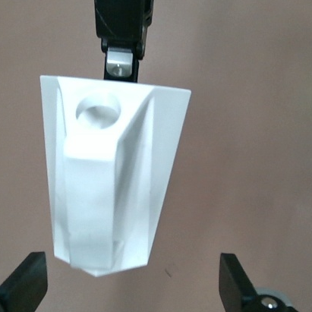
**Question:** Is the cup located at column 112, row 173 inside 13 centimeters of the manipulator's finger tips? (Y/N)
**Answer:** Y

